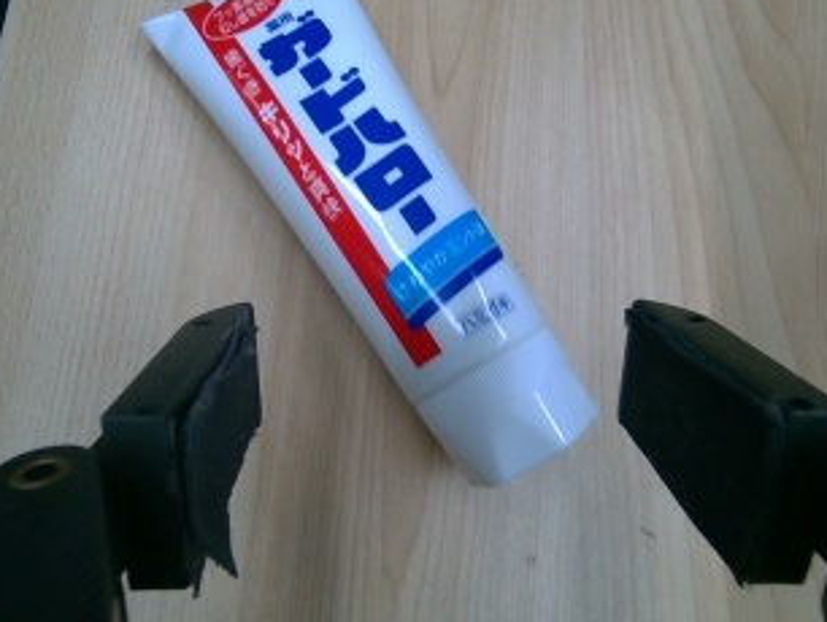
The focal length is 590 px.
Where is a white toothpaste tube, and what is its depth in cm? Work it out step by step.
Location: (271, 47)
Edges: (320, 261), (449, 168)
Apparent span = sqrt((449 - 320)^2 + (261 - 168)^2) = 159 px
Physical span ≈ 3.9 cm
Distance from the camera = focal length * physical span / apparent span = 590 * 3.9 / 159 = 14.5 cm
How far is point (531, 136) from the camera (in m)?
0.19
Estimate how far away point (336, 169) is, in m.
0.14
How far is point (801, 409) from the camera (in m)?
0.07
